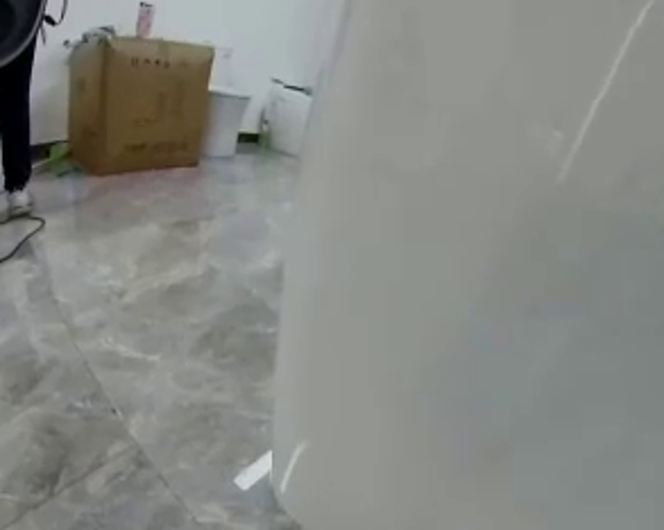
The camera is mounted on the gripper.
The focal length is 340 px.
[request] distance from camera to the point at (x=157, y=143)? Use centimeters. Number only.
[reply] 177.6
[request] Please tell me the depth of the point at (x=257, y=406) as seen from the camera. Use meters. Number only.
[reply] 0.542
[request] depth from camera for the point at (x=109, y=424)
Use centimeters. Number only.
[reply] 46.3
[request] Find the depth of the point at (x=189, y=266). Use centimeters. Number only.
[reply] 94.2
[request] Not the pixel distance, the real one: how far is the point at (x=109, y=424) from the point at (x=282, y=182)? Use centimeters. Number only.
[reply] 165.4
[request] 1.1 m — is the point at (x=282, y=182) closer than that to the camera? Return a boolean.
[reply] false
